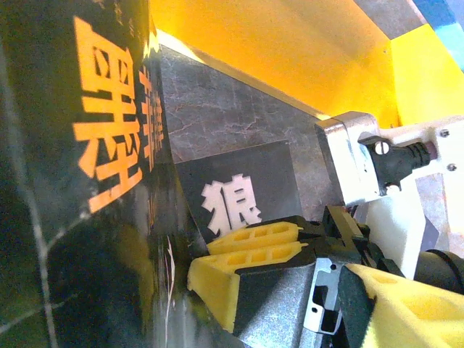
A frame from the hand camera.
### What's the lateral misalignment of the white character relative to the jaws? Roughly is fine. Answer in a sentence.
It's 1 cm right.

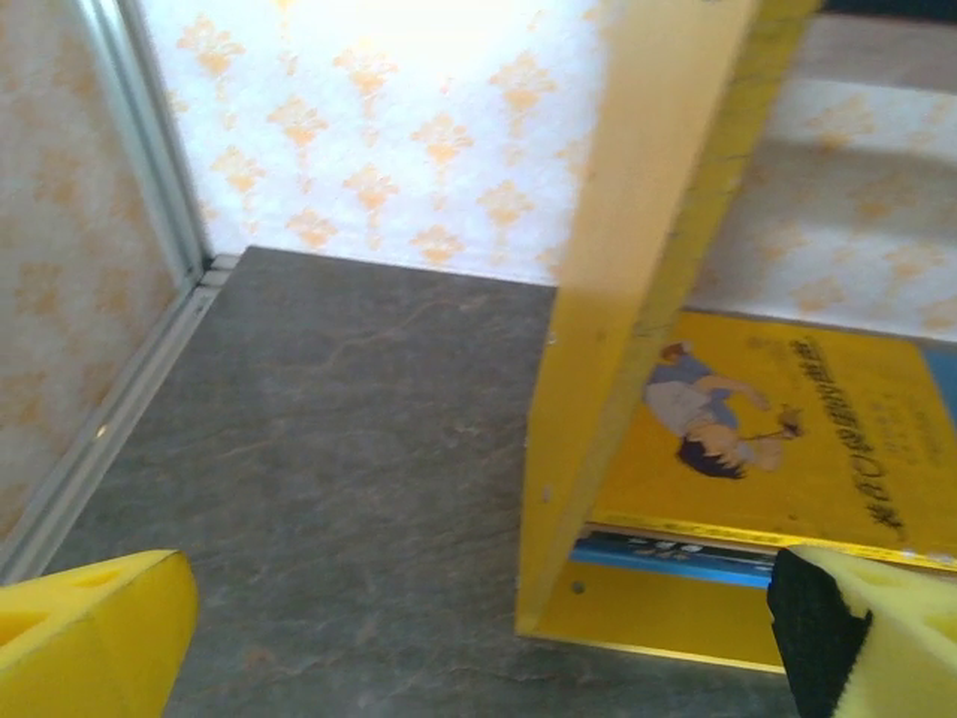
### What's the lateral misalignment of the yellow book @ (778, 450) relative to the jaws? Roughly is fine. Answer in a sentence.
It's 16 cm right.

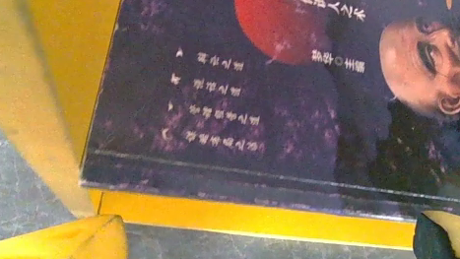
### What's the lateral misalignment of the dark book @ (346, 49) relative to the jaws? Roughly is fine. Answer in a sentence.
It's 3 cm right.

